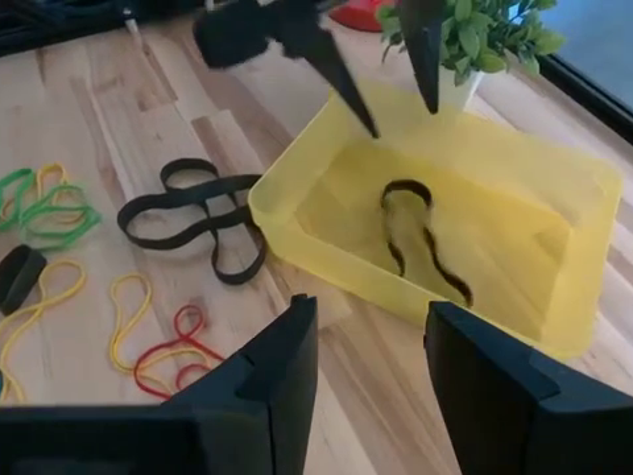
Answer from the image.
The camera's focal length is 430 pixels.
Between the point at 87,424 and the point at 56,248, which is at greater depth? -> point at 56,248
What's the range from the camera to the point at 91,276 (mm)? A rough figure will do. Leave out the unit. -> 369
What's the camera's distance to the point at 223,286 (mm)? A rough figure will do. Leave out the unit. -> 363
I need to know which is nearer the camera, the point at 451,429 or the point at 363,292. -> point at 451,429
Does the gap between the lens and the point at 27,385 exceed 140 mm? True or false? -> true
Based on this photo, what's the distance between the point at 451,429 and the point at 91,276 (mm)? A rough figure will do. Leave out the unit. -> 356
